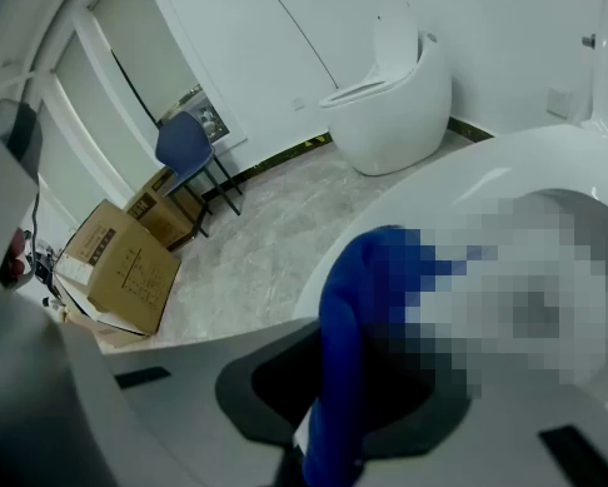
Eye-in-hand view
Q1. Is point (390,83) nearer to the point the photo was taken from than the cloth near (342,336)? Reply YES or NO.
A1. NO

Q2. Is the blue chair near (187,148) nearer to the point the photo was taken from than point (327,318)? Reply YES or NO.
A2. NO

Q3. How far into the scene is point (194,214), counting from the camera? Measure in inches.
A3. The depth of point (194,214) is 61.8 in.

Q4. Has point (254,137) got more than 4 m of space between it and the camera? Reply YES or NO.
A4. NO

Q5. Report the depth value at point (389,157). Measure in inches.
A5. The camera sees point (389,157) at a depth of 29.9 in.

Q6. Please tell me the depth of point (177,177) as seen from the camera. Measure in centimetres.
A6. The estimated depth of point (177,177) from the camera is 136.8 cm.

